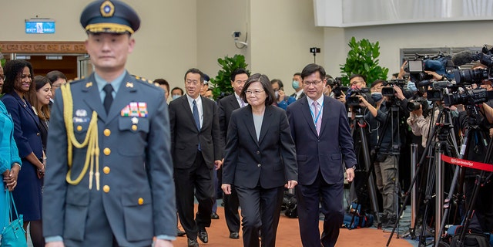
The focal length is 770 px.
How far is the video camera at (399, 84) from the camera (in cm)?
878.1
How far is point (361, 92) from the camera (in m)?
9.148
